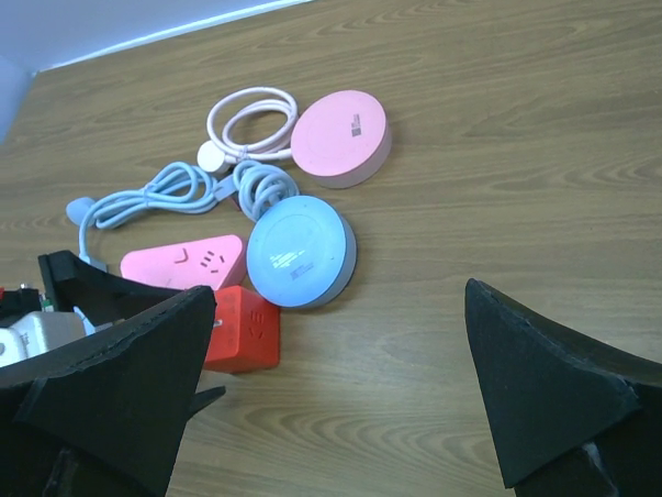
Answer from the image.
**When the red cube socket is moved to the pink power strip, is the motion up or down in the image?**
Up

**For lining up with the red cube socket, which lateral direction is correct for the gripper?**
Left

**Which direction should the gripper move sideways to line up with the pink power strip?**
Left

